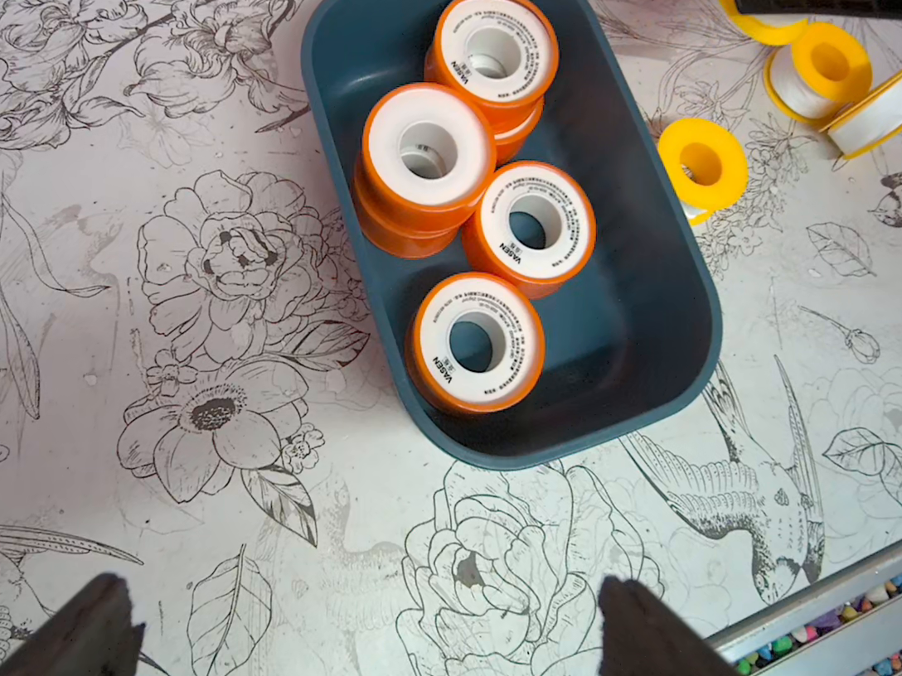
### The orange spool at (493, 45) less wide than 3.6 centimeters?
no

### Looking at this photo, what's the depth of the yellow-flanged sealing tape spool at (704, 156)? A rough figure will do.
35 centimeters

